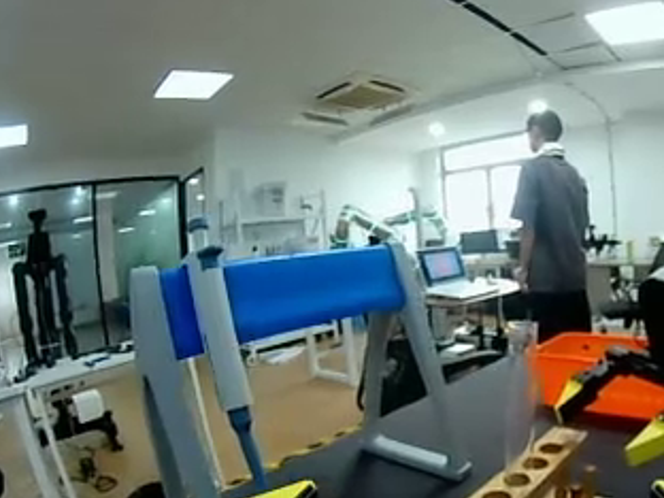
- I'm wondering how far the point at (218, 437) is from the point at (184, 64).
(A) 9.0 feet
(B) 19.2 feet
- A
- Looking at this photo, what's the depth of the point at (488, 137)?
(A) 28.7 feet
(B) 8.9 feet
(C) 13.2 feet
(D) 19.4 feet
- D
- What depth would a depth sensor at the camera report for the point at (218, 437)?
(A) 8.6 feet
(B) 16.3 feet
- A
